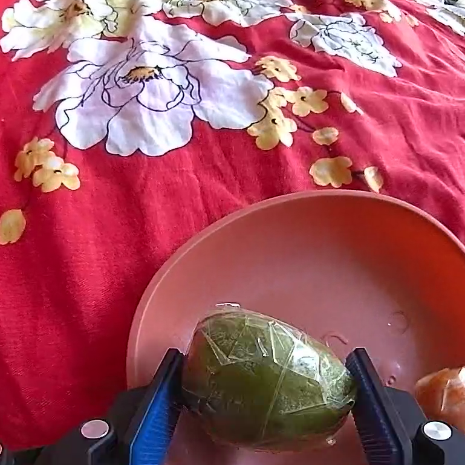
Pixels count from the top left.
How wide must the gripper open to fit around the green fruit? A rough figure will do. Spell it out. forty-eight millimetres
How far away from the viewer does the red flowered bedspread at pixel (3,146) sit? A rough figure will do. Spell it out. one hundred fifty-nine millimetres
